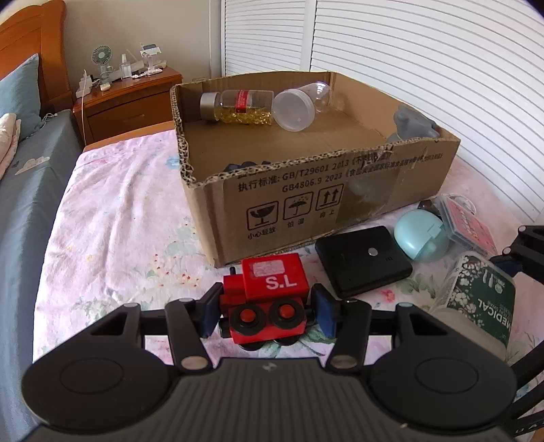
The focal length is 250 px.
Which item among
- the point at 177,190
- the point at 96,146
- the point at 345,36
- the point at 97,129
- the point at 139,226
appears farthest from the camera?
the point at 97,129

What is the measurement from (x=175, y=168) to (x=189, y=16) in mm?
1299

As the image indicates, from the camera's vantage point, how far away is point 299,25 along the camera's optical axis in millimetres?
633

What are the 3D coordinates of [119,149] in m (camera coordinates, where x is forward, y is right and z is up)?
(0.294, -0.207, 0.109)

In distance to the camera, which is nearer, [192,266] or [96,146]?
[192,266]

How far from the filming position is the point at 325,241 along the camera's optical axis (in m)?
0.19

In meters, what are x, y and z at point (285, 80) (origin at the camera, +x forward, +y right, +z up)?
(0.328, 0.022, 0.216)

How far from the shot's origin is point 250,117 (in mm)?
294

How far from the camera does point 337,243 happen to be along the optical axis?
186 millimetres

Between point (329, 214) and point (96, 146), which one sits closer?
point (329, 214)

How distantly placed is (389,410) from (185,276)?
6.14 inches

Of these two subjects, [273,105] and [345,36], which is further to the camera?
[345,36]

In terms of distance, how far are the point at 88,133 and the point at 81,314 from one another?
97.3 centimetres

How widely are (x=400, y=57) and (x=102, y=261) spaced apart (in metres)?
0.65

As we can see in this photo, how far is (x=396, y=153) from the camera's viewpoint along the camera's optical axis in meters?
0.16

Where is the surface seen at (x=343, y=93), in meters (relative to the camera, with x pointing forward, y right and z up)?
(0.339, 0.112, 0.206)

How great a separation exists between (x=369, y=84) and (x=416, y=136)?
18.47 inches

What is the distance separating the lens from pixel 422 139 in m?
0.16

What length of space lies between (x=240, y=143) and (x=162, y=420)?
0.27 metres

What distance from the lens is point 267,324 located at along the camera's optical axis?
12.2cm

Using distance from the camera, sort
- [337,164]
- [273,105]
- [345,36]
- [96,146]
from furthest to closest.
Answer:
[345,36], [96,146], [273,105], [337,164]

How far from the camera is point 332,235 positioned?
19.6 centimetres

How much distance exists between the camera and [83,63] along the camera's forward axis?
2.525ft
